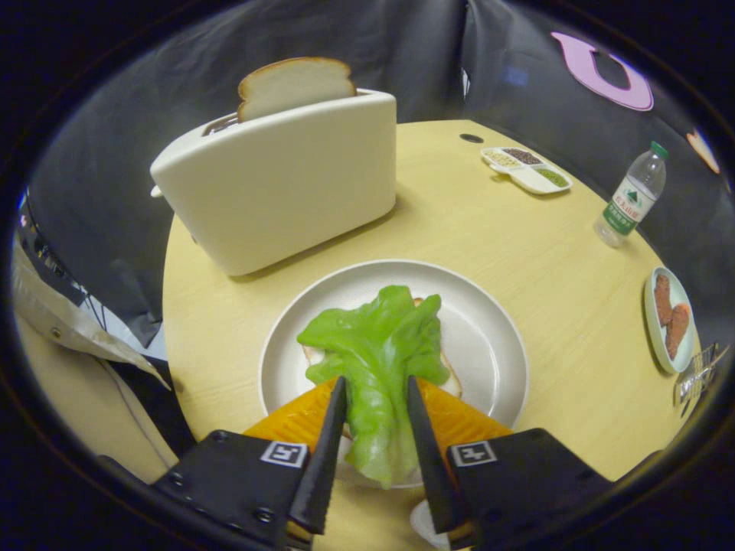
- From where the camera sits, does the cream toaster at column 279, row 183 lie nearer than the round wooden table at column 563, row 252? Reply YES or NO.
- YES
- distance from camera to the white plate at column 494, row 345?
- 176 mm
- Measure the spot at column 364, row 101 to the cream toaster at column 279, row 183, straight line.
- 99 mm
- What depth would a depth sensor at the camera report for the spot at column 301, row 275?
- 251 mm
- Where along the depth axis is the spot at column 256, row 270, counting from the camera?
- 257 mm
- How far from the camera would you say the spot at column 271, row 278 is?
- 251 mm
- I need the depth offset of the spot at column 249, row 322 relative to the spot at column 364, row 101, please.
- 74 mm
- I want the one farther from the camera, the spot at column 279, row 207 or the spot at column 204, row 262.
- the spot at column 204, row 262
